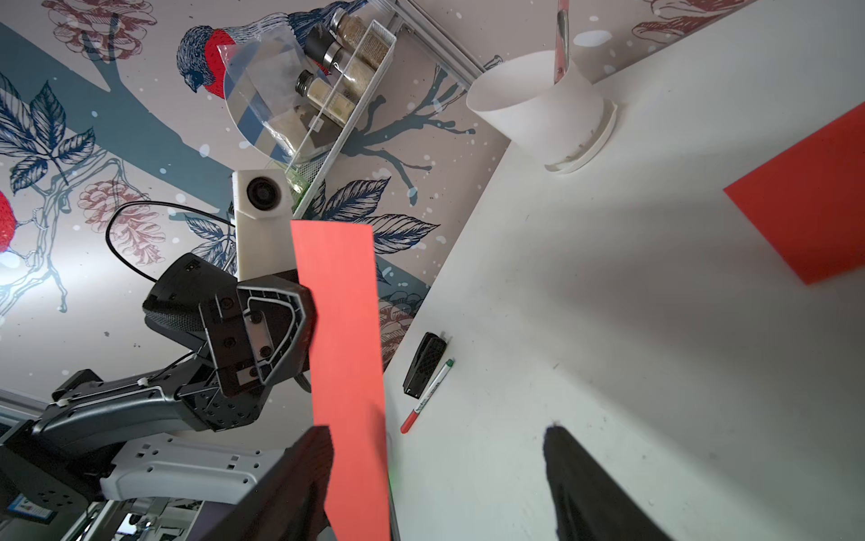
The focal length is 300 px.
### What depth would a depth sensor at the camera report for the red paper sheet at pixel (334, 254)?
13 cm.

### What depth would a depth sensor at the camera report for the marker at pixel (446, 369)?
48 cm.

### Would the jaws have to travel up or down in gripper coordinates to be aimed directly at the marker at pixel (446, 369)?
In gripper coordinates, pointing straight at the marker at pixel (446, 369) requires the gripper to move down.

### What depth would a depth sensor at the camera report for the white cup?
40 cm.

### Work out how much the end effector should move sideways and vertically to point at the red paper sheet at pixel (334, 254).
4 cm to the left and 4 cm up, then it's aligned.

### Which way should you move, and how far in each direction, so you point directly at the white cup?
About 15 cm to the right and 7 cm up.

